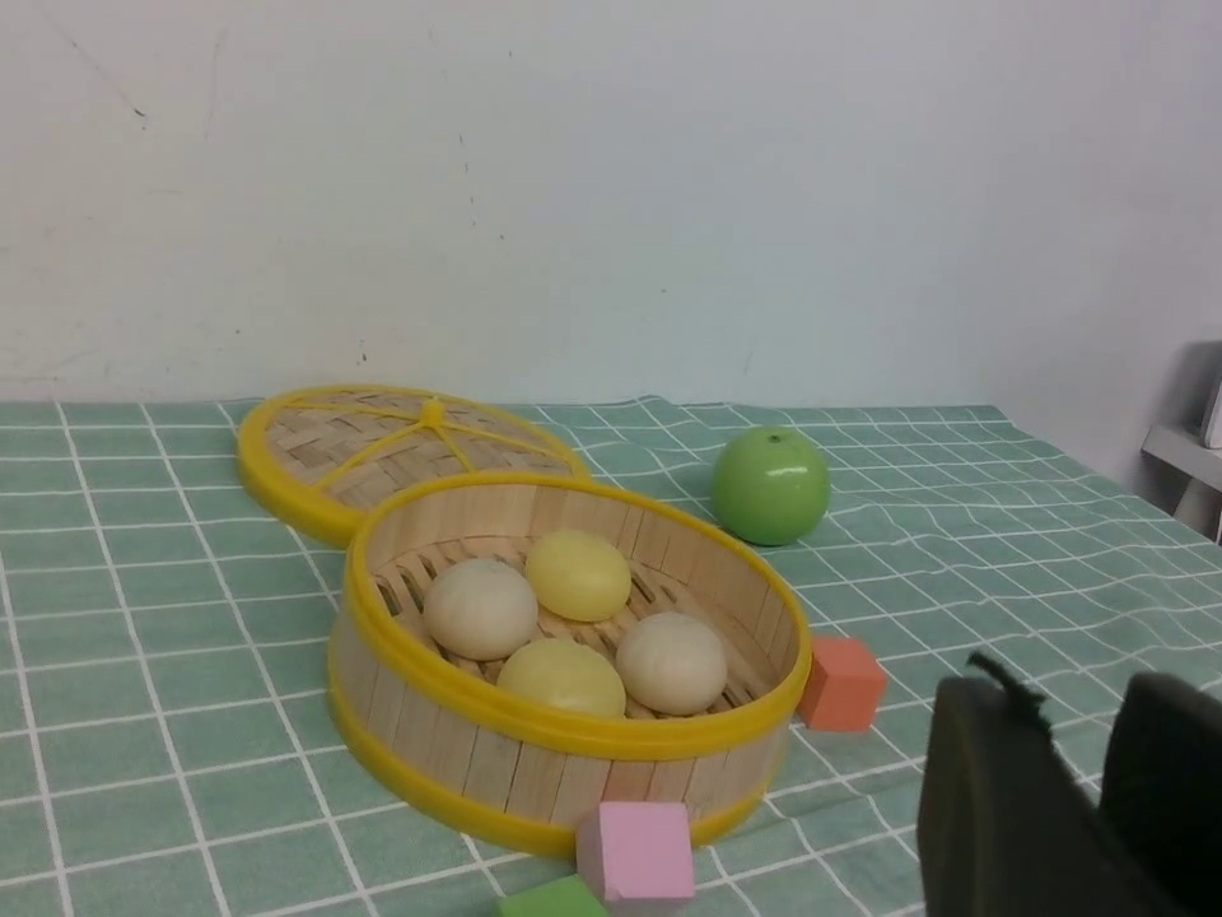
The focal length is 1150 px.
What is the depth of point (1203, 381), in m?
1.403
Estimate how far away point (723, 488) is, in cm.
78.2
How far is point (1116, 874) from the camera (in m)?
0.085
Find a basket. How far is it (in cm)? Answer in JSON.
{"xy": [500, 762], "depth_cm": 45.1}
